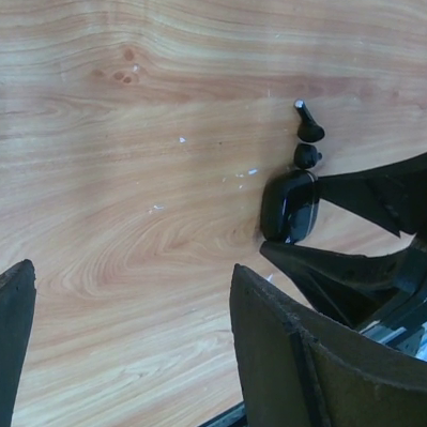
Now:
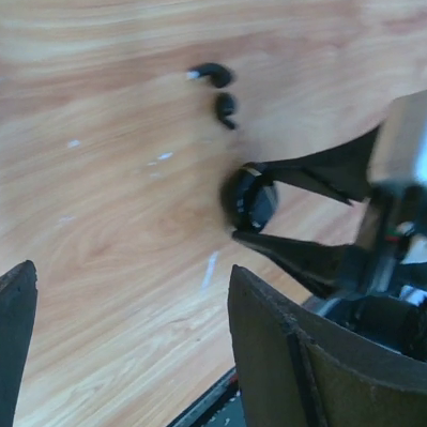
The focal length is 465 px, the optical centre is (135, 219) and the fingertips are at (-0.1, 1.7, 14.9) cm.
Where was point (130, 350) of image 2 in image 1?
[178, 346]
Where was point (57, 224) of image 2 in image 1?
[150, 209]
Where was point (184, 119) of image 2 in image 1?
[277, 141]
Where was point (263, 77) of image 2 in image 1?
[352, 120]
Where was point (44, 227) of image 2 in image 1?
[139, 209]
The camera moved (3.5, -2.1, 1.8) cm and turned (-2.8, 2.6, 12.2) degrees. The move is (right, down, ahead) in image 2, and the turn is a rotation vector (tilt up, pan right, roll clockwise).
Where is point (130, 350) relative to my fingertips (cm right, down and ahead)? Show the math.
Match in image 1: (178, 346)
Lens distortion: small
Corrected for the turn = (178, 346) rotated by (2.8, -2.6, -12.2) degrees = (180, 312)
Shift in x = 180 − 130 = 50 px
Pixels from centre = 180 − 135 = 45 px
Depth = (focal length × move right − pixels from centre × move ahead) ÷ shift = (465 × 3.5 − 45 × 1.8) ÷ 50 = (1627.5 − 81) ÷ 50 = 1546.5 ÷ 50 = 30.9 cm
Right of the camera = (x − centre x) × depth ÷ focal length = (130 − 135) × 30.9 ÷ 465 = -0.3 cm
Down from the camera = (y − centre y) × depth ÷ focal length = (350 − 219) × 30.9 ÷ 465 = 8.7 cm
Offset = (right, down, depth) − fingertips = (-0.3, 8.7, 30.9) − (-0.1, 1.7, 14.9) = (-0.2, 7.0, 16.0) cm
Between the fingers? no
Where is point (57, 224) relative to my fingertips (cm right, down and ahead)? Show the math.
Match in image 1: (150, 209)
Lens distortion: small
Corrected for the turn = (150, 209) rotated by (2.8, -2.6, -12.2) degrees = (124, 186)
Shift in x = 124 − 57 = 67 px
Pixels from centre = 124 − 135 = -11 px
Depth = (focal length × move right − pixels from centre × move ahead) ÷ shift = (465 × 3.5 − (-11) × 1.8) ÷ 67 = (1627.5 − (-19.8)) ÷ 67 = 1647.3 ÷ 67 = 24.6 cm
Right of the camera = (x − centre x) × depth ÷ focal length = (57 − 135) × 24.6 ÷ 465 = -4.1 cm
Down from the camera = (y − centre y) × depth ÷ focal length = (224 − 219) × 24.6 ÷ 465 = 0.3 cm
Offset = (right, down, depth) − fingertips = (-4.1, 0.3, 24.6) − (-0.1, 1.7, 14.9) = (-4.0, -1.4, 9.7) cm
Between the fingers? no
